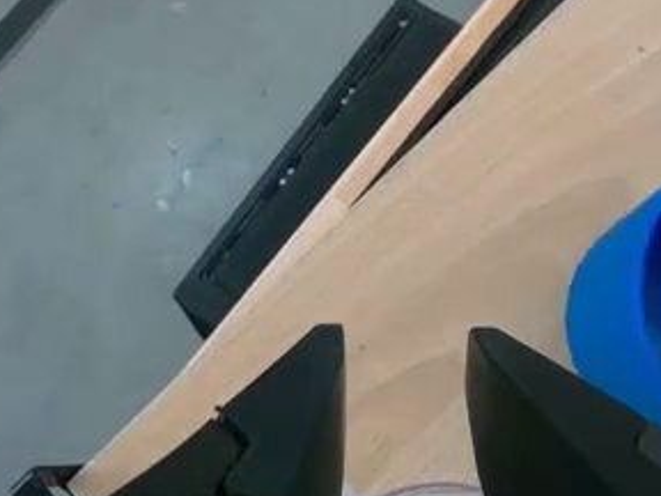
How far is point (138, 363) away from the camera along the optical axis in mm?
1182

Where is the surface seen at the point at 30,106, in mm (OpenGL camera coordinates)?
(-553, 261, -1366)

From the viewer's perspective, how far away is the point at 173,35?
53.34 inches

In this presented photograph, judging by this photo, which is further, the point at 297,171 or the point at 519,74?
the point at 297,171

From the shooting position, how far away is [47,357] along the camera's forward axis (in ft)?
3.978

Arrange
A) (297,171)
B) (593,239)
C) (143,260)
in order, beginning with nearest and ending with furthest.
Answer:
(593,239) < (297,171) < (143,260)

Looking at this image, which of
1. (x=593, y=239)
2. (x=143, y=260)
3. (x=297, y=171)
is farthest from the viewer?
(x=143, y=260)

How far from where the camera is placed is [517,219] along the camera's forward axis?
31.5cm

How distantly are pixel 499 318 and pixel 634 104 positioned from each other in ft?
0.363

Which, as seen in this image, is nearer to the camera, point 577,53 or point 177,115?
point 577,53

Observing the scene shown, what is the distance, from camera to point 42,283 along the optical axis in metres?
1.254

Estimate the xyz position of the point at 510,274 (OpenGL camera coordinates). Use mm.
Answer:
(75, -11, -311)

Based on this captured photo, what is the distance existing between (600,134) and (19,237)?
1173mm

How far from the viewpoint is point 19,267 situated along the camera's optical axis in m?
1.270

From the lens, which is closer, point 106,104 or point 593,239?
point 593,239

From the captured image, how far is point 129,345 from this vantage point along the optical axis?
1.193m

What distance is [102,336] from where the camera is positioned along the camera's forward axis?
120.5 cm

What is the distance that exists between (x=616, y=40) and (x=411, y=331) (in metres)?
0.158

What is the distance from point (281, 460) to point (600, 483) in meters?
0.028

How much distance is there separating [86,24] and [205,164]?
1.318 ft

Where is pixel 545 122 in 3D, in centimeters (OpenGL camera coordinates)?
(9.3, 5.4, -32.0)

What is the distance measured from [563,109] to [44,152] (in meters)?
1.186

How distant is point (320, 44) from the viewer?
1.293 meters
